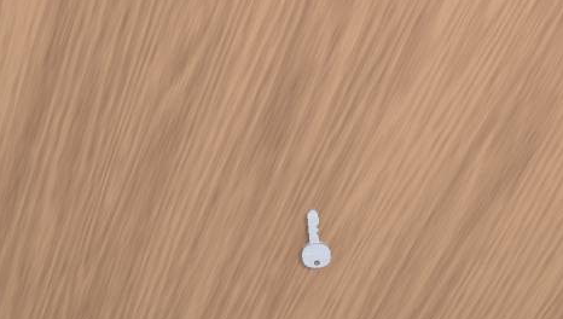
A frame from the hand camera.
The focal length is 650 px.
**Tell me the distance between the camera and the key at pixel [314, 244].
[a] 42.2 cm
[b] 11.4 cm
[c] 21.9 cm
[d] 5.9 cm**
a

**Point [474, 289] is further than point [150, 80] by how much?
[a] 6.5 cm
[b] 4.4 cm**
a

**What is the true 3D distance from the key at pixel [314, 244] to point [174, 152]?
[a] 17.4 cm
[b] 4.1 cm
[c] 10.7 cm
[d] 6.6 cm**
c

